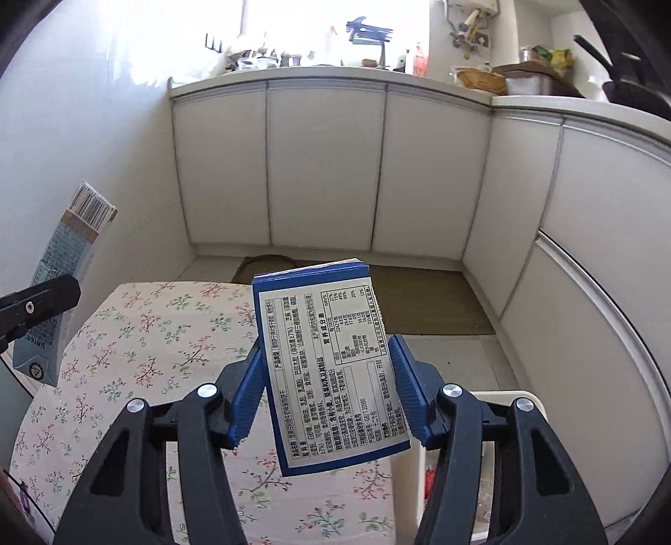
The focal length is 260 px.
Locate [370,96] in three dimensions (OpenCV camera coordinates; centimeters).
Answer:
(13.1, -59.6, 69.4)

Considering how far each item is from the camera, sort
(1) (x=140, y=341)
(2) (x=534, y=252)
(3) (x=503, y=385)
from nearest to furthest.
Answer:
(1) (x=140, y=341)
(2) (x=534, y=252)
(3) (x=503, y=385)

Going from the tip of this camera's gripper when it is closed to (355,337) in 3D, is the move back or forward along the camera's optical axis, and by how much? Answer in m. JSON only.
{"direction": "back", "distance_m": 0.021}

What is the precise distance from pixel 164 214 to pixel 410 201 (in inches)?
37.01

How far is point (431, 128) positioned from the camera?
0.73 m

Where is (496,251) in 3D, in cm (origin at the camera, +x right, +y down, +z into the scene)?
(55.7, -8.6, 73.7)

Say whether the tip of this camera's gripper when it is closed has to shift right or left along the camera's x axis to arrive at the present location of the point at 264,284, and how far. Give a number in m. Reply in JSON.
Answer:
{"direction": "left", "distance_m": 0.030}

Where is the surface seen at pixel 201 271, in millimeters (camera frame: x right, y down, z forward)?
(-557, -24, 1022)

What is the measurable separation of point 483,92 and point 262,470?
117.8 centimetres

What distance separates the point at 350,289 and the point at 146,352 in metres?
0.40

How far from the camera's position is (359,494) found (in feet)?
0.68

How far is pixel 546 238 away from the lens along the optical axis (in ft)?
1.58

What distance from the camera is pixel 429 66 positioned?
3.190ft

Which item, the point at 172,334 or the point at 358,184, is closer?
the point at 172,334

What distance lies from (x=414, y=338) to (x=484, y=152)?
719 millimetres

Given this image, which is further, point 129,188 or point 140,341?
point 129,188

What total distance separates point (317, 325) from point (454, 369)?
2.309ft

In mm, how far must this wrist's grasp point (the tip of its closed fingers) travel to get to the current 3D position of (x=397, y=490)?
258

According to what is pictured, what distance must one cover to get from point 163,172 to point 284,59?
0.94m

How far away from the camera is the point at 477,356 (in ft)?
2.27

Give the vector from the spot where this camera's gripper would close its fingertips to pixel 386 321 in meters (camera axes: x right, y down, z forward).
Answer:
(0.183, 0.107, 0.693)

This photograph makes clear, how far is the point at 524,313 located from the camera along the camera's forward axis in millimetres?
564

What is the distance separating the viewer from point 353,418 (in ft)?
0.30

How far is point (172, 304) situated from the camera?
432 mm

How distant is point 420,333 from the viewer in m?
0.78

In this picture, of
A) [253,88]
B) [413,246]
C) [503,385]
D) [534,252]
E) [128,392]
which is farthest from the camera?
[413,246]
